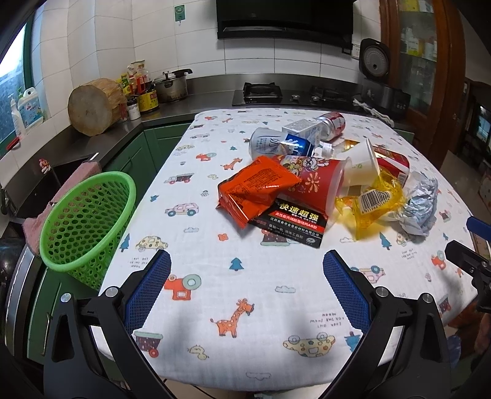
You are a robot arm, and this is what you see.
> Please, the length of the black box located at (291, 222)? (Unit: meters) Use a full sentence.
The estimate for the length of the black box located at (291, 222) is 0.081 meters.
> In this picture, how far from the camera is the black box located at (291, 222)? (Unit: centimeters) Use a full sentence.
From where the picture was taken, the black box located at (291, 222) is about 23.2 centimeters away.
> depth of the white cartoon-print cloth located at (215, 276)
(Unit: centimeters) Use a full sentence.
The distance from the camera to the white cartoon-print cloth located at (215, 276) is 20.1 centimeters.
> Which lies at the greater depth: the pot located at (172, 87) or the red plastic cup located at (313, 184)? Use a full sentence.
Of the pot located at (172, 87) and the red plastic cup located at (313, 184), the one farther from the camera is the pot.
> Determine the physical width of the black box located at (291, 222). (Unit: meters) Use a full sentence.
The breadth of the black box located at (291, 222) is about 0.047 meters.
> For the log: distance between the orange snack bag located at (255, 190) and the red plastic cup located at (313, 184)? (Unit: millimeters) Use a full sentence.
The Euclidean distance from the orange snack bag located at (255, 190) to the red plastic cup located at (313, 184) measures 74 millimeters.
